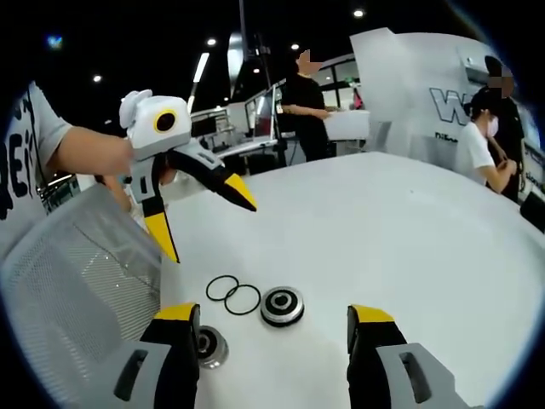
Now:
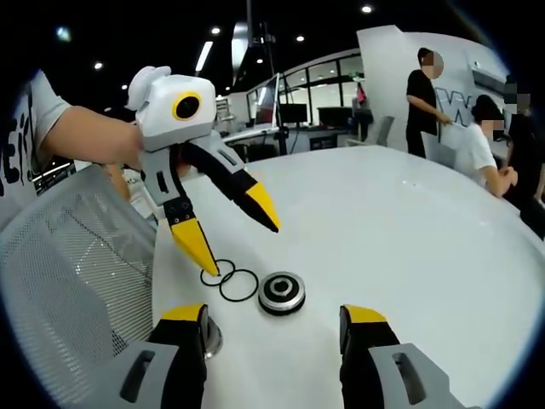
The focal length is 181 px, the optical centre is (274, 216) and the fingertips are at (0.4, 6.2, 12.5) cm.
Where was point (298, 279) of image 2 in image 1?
[297, 293]
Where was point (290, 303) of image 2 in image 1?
[290, 315]
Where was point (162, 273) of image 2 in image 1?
[169, 287]
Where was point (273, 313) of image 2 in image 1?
[275, 324]
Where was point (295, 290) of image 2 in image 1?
[294, 303]
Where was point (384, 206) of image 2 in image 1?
[382, 215]
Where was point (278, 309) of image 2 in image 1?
[279, 321]
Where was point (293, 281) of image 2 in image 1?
[292, 295]
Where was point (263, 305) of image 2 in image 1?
[265, 318]
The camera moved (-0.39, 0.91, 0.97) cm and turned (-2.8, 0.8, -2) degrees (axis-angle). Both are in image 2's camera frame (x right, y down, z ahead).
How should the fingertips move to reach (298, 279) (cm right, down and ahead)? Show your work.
Match in image 1: (297, 293)
Lens distortion: small
With the camera's turn undone = (297, 293) rotated by (2.8, -0.8, 2) degrees = (292, 283)
Shift in x = 292 − 298 = -6 px, too small to triangulate
Depth by eye ≈ 15.0 cm
Right of the camera ≈ 2.1 cm
Down from the camera ≈ 5.5 cm
From the fingertips = (right, down, depth) − fingertips = (2.1, 5.5, 15.0) − (0.4, 6.2, 12.5) = (1.7, -0.7, 2.5) cm
Between the fingers? no
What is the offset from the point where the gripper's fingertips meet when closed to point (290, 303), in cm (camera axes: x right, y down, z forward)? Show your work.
Match in image 1: (290, 315)
Lens distortion: too large to triangulate
Depth by eye ≈ 13.6 cm
Right of the camera ≈ 1.3 cm
Down from the camera ≈ 7.2 cm
From the fingertips = (right, down, depth) − fingertips = (1.3, 7.2, 13.6) − (0.4, 6.2, 12.5) = (0.9, 1.0, 1.1) cm
Between the fingers? maybe
